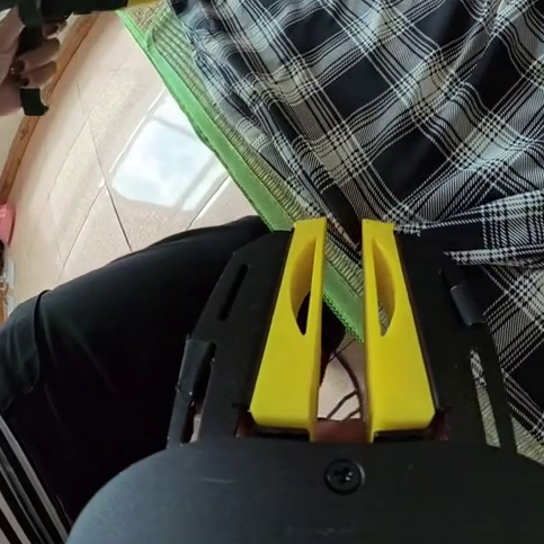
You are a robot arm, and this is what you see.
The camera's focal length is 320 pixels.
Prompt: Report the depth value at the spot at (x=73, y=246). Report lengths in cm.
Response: 158.9 cm.

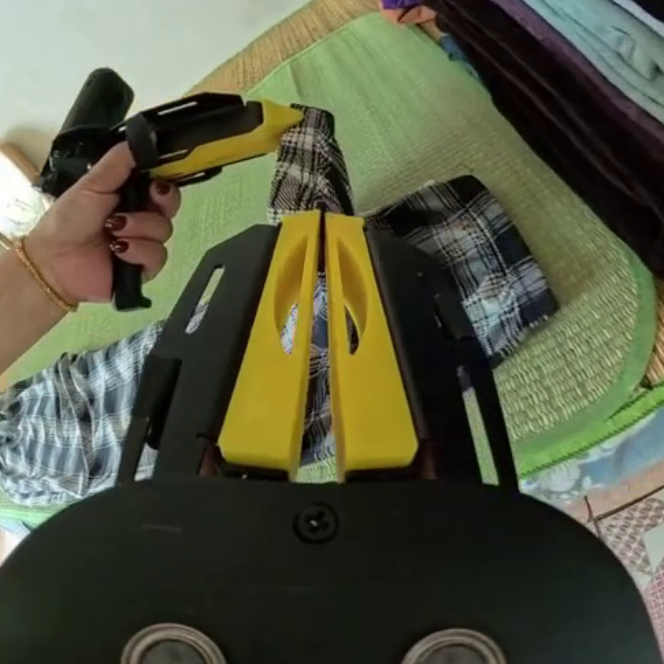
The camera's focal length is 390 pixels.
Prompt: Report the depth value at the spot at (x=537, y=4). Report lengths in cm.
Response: 19.6 cm.

